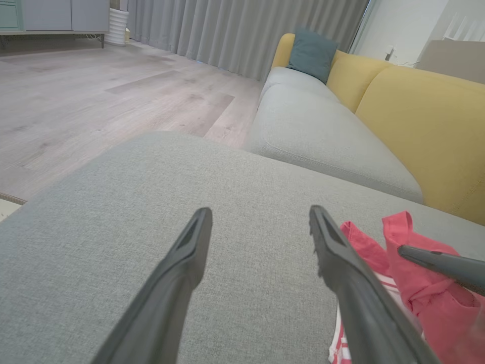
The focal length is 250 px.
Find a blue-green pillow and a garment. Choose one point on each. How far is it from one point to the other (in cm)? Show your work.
Blue-green pillow: at (313, 48), depth ≈ 251.5 cm
Garment: at (431, 299), depth ≈ 19.5 cm
Offset in the image plane ≈ 162.6 cm
Depth offset = 251.5 - 19.5 = 232.0 cm
Distance = √(offset in the image plane² + depth offset²) = √(162.6² + 232.0²) = 283.3 cm
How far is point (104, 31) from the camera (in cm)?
244.5
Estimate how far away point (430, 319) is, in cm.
19.4
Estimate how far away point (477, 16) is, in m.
1.454
